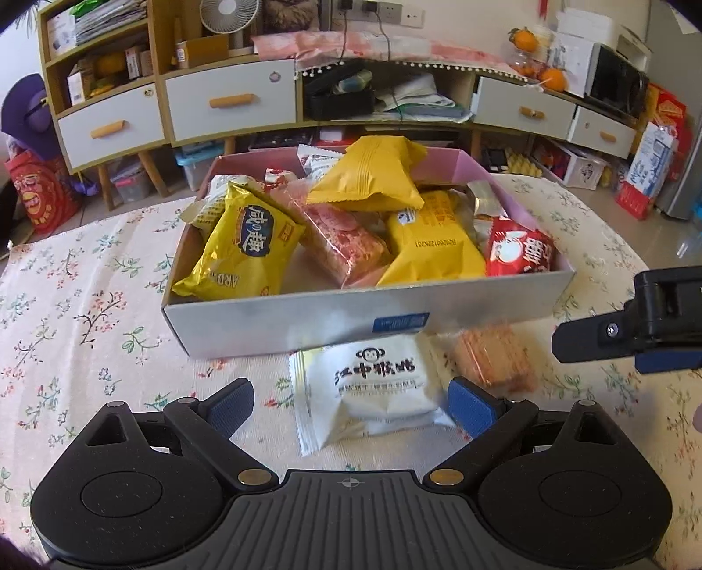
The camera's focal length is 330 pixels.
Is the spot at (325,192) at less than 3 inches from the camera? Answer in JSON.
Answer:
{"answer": false}
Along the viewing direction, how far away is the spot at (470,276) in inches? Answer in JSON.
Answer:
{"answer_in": 7.6}
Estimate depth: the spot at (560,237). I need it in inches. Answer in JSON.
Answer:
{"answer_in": 11.4}
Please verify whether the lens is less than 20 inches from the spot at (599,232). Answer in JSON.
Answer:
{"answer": true}
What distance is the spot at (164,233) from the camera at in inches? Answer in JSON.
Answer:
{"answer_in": 10.5}
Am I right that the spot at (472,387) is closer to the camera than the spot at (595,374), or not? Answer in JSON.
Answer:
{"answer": true}
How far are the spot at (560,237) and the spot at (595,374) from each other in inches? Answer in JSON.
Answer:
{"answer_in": 6.7}
